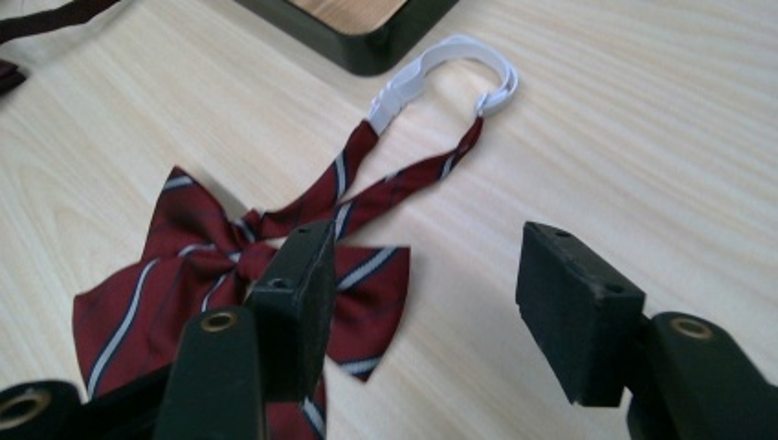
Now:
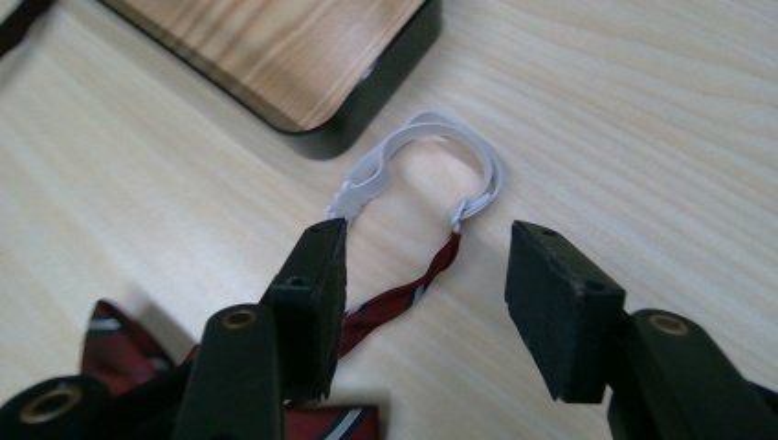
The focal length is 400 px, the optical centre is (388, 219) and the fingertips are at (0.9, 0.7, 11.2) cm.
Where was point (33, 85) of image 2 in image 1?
[132, 27]
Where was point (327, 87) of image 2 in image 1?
[377, 19]
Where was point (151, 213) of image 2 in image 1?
[219, 117]
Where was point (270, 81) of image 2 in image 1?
[331, 16]
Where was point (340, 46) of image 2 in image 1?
out of view
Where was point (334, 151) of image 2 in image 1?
[380, 68]
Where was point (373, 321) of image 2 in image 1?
[408, 186]
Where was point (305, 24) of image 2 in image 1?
out of view
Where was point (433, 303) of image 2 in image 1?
[459, 180]
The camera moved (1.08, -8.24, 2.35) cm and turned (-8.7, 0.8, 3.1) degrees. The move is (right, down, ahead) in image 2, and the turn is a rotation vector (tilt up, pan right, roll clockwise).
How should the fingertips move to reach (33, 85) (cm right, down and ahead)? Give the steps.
Same point in image 1: (132, 27)
Lens distortion: small
Without the rotation = (132, 27) rotated by (8.7, -0.8, -3.1) degrees = (88, -40)
Parallax in y = -40 - 85 = -125 px
Pixels from centre = -40 - 219 = -259 px
Depth = (focal length * move down - pixels from centre * move ahead) / parallax = (400 * (-8.24) - (-259) * 2.35) / (-125) = (-3296 - (-608.65)) / (-125) = -2687.35 / (-125) = 21.5 cm
Right of the camera: about -19.2 cm
Down from the camera: about -7.3 cm
Offset = (right, down, depth) - fingertips = (-19.2, -7.3, 21.5) - (0.9, 0.7, 11.2) = (-20.1, -8.0, 10.3) cm
Would the fingertips close on that exact spot? no
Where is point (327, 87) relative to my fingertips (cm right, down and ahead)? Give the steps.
Same point in image 1: (377, 19)
Lens distortion: small
Without the rotation = (377, 19) rotated by (8.7, -0.8, -3.1) degrees = (356, -63)
Parallax in y = -63 - 87 = -150 px
Pixels from centre = -63 - 219 = -282 px
Depth = (focal length * move down - pixels from centre * move ahead) / parallax = (400 * (-8.24) - (-282) * 2.35) / (-150) = (-3296 - (-662.7)) / (-150) = -2633.3 / (-150) = 17.6 cm
Right of the camera = (x - centre x) * depth / focal length = (327 - 388) * 17.6 / 400 = -2.7 cm
Down from the camera = (y - centre y) * depth / focal length = (87 - 219) * 17.6 / 400 = -5.8 cm
Offset = (right, down, depth) - fingertips = (-2.7, -5.8, 17.6) - (0.9, 0.7, 11.2) = (-3.6, -6.5, 6.4) cm
Would the fingertips close on that exact spot? no
